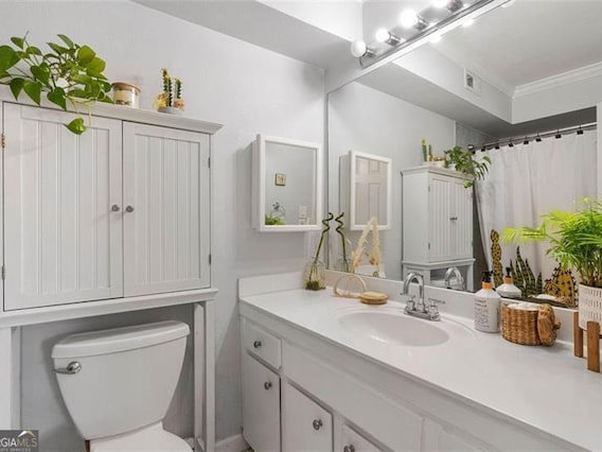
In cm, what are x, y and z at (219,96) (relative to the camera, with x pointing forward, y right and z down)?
(177, -43, -69)

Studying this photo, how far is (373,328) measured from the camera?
146 cm

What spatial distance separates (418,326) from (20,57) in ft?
5.56

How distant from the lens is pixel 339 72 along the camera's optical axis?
2.02 meters

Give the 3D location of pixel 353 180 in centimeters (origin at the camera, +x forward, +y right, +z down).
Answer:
(197, 32, -27)

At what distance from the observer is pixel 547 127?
3.80ft

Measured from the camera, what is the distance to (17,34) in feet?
4.37

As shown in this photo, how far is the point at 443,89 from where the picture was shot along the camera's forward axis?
4.97 feet

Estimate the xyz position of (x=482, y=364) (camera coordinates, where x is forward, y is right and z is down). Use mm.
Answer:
(893, 501, 380)

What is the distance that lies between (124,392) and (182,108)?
1208mm

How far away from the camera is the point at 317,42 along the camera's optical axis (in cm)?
183

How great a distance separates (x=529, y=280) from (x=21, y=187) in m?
1.82

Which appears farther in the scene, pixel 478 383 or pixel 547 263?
pixel 547 263

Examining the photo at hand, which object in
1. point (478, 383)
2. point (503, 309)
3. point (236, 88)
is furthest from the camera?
point (236, 88)

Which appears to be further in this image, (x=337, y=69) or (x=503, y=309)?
(x=337, y=69)

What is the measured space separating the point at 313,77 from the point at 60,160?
1.45 metres

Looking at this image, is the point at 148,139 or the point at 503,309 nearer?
the point at 503,309

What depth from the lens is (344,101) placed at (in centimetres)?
200

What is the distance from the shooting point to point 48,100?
3.84ft

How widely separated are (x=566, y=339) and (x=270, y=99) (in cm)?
175

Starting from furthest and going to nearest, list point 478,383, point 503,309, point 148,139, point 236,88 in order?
point 236,88 → point 148,139 → point 503,309 → point 478,383

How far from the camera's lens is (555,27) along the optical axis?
1156 mm

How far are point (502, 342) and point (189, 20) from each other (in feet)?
6.44
